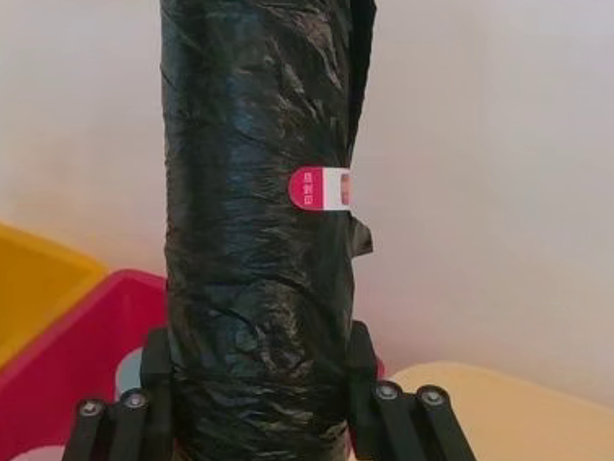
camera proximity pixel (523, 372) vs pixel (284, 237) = Pixel (284, 237)
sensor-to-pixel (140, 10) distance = 40.0 cm
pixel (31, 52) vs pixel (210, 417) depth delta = 29.6 cm
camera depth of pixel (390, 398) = 14.9 cm
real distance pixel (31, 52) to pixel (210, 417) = 38.6 cm
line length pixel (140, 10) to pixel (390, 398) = 33.4 cm
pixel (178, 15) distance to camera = 13.6 cm
